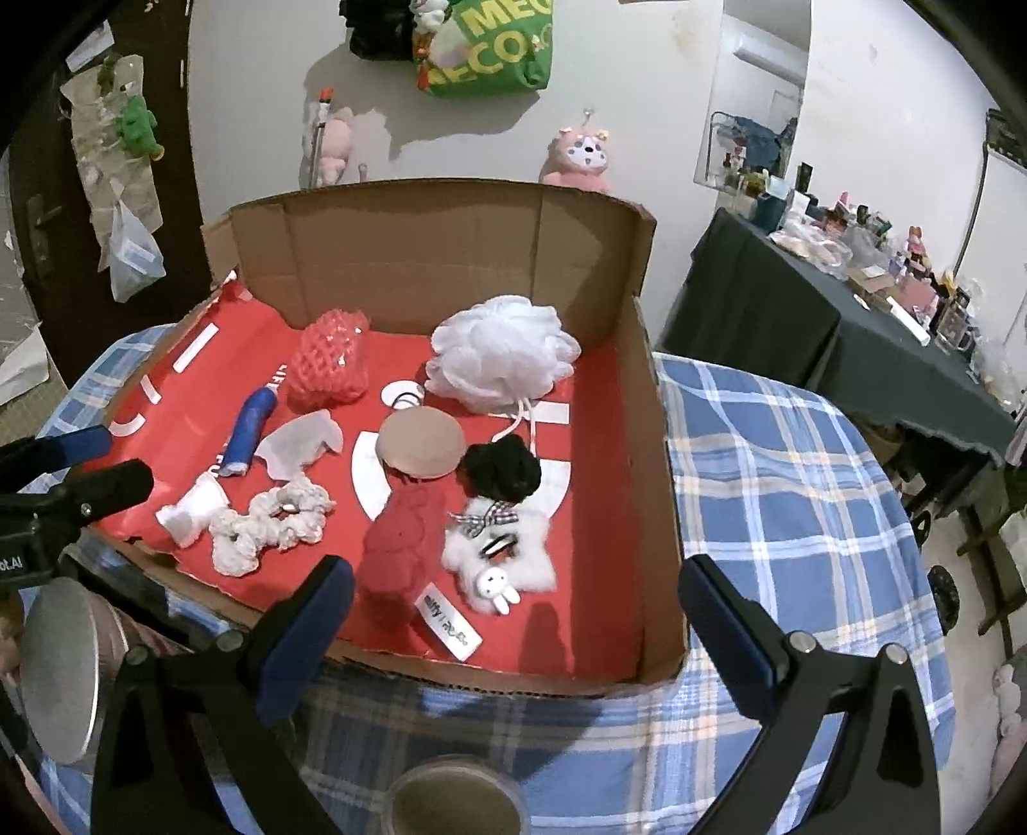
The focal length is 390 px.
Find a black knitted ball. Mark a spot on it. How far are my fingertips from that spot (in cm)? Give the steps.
Where the fingertips would meet: pixel (517, 554), depth ≈ 12.9 cm
Black knitted ball: pixel (500, 471), depth ≈ 20.8 cm
Forward = object depth - fingertip depth = 20.8 - 12.9 = 7.9 cm
Right of the fingertips ≈ -0.8 cm
Down from the fingertips ≈ -2.3 cm
Distance = sqrt(forward^2 + right^2 + down^2) = sqrt(7.9^2 + (-0.8)^2 + (-2.3)^2) = 8.3 cm
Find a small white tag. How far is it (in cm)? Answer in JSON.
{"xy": [436, 610], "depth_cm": 14.7}
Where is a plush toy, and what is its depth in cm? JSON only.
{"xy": [576, 155], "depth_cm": 79.6}
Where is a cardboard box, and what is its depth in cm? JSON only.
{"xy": [411, 253], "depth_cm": 27.1}
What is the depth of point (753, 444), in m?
0.267
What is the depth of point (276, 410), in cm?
25.6
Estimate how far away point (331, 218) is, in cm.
24.9
